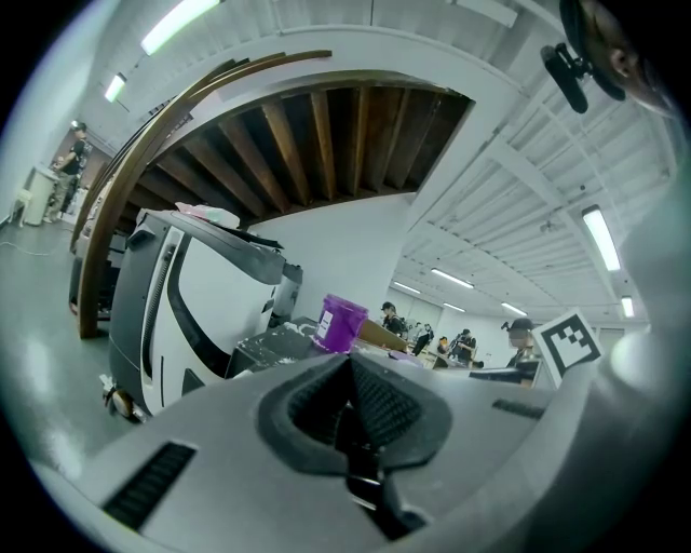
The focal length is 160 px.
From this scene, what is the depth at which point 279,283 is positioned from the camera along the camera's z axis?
30.36 inches

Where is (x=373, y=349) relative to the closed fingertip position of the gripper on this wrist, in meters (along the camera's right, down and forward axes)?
(0.115, 0.288, 0.594)

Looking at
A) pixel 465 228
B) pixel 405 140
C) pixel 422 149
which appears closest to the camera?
pixel 405 140

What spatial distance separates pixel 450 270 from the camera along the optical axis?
364.4 cm

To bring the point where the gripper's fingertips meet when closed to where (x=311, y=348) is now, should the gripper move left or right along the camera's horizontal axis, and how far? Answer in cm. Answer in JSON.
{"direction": "left", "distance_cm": 10.9}

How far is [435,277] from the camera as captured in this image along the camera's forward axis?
3834mm

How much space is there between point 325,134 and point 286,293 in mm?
1218

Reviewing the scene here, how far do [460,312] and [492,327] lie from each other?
1.282 m

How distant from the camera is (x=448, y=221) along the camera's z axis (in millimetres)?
2210

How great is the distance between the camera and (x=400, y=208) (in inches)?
71.70

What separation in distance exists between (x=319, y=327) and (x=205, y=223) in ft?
1.824

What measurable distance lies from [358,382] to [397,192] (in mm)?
2049

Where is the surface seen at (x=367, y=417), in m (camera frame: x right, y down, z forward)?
(0.013, 0.085, 0.079)

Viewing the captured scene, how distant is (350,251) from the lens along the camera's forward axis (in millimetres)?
1744

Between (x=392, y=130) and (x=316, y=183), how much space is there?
0.837 metres

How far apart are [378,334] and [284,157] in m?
1.512

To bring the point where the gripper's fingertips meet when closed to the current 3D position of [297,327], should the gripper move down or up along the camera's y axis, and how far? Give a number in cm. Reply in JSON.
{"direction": "down", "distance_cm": 14.2}

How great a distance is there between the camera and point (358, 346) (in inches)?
26.12

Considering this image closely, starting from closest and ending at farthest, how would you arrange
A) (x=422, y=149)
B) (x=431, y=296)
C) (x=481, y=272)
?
(x=422, y=149) < (x=481, y=272) < (x=431, y=296)

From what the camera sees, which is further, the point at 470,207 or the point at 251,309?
the point at 470,207

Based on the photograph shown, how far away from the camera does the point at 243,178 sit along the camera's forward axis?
117.4cm

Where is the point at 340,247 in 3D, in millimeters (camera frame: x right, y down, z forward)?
(-59, -295, 1738)

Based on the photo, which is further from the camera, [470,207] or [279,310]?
[470,207]

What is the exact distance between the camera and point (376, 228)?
1784 mm

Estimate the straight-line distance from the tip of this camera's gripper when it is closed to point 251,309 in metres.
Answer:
0.544

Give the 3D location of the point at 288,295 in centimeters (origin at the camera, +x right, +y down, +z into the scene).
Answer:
(-45.8, 16.2, 125.7)

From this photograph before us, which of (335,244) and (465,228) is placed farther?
(465,228)
